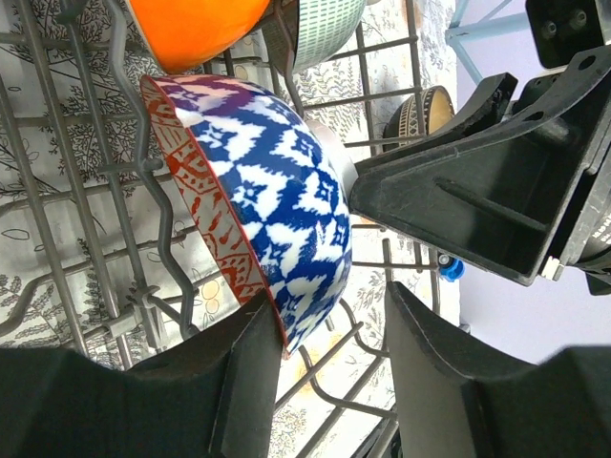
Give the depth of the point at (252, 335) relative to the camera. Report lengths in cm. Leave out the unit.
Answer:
9.4
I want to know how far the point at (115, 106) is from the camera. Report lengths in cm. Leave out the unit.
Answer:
19.3
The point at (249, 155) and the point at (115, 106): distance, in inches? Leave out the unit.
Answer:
4.4
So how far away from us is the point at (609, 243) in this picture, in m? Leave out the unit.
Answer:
0.187
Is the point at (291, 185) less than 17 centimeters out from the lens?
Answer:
yes
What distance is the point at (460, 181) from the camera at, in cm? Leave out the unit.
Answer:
16.0
